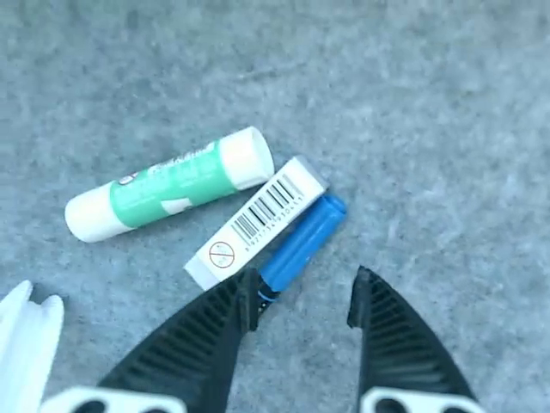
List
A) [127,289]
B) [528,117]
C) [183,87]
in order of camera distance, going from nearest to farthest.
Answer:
[528,117], [183,87], [127,289]

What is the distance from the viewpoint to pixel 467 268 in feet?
0.453

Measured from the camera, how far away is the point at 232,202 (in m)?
0.153

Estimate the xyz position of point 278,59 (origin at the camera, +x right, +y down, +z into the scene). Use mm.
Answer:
(-2, -53, 139)

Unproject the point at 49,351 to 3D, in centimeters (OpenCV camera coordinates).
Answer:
(-9.5, 5.8, 15.7)

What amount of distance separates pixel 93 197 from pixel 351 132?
99mm

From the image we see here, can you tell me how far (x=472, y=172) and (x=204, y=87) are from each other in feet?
0.329

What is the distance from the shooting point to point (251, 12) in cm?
13.8

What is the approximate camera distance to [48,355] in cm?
15.5

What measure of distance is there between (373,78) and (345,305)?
84mm

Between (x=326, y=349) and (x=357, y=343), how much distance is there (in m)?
0.013

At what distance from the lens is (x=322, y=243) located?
0.147m

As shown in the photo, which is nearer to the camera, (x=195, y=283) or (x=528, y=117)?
(x=528, y=117)

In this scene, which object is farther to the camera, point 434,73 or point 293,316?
point 293,316

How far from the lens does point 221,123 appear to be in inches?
5.81

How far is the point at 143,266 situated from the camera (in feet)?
0.551

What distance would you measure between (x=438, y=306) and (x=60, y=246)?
0.161 m

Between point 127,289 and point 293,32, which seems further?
point 127,289

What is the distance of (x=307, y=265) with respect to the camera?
151mm

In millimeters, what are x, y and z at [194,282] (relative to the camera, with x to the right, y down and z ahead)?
(-38, 32, 164)

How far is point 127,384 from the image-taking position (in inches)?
3.10

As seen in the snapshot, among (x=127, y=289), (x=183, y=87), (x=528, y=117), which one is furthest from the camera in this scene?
(x=127, y=289)

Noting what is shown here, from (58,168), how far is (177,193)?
0.066 meters
